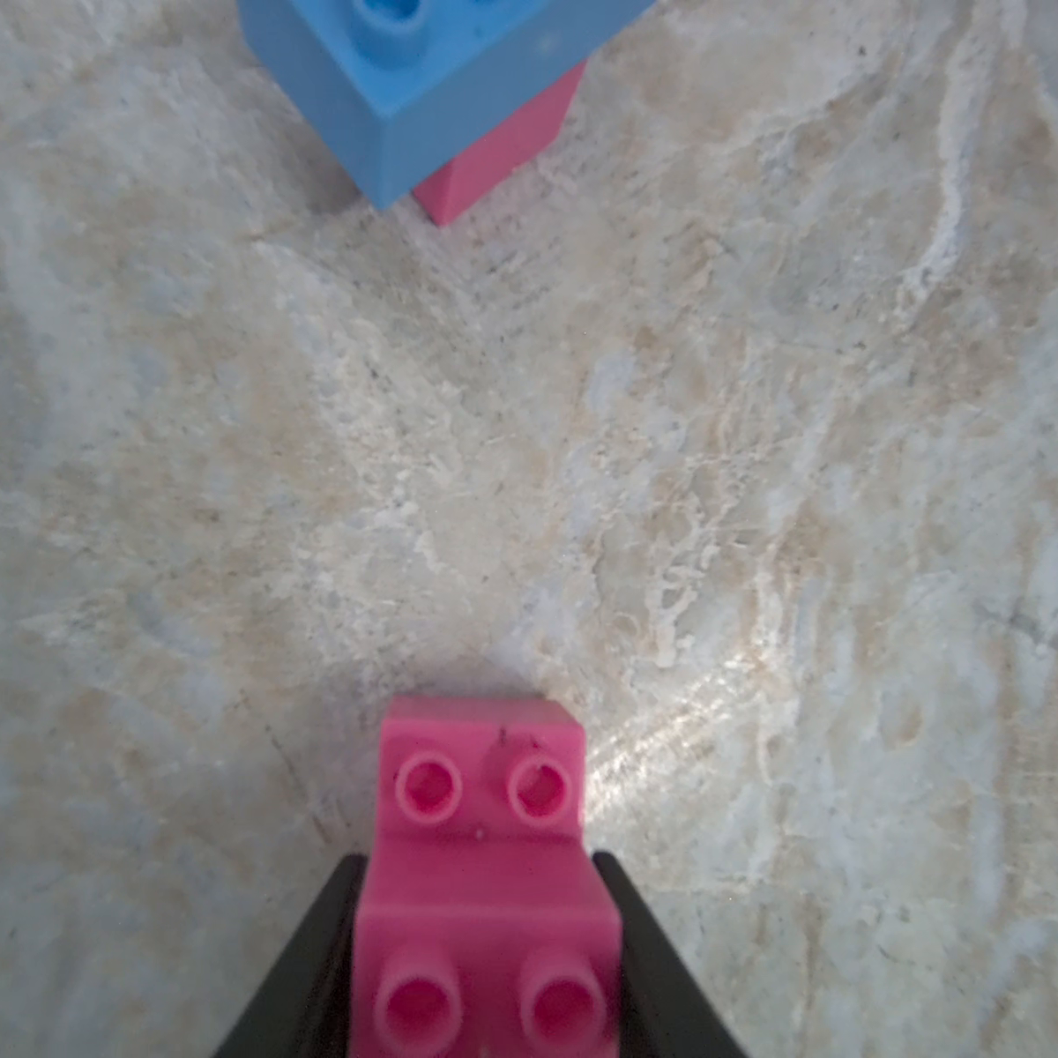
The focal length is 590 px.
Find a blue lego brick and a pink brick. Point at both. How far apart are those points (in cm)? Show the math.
Blue lego brick: pixel (423, 99), depth ≈ 7.6 cm
Pink brick: pixel (502, 152), depth ≈ 10.8 cm
Offset in the image plane ≈ 1.8 cm
Depth offset = 10.8 - 7.6 = 3.2 cm
Total distance = sqrt(offset in the image plane^2 + depth offset^2) = sqrt(1.8^2 + 3.2^2) = 3.7 cm
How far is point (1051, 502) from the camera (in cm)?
13.5
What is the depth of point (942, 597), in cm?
12.9
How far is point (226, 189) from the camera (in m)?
0.109
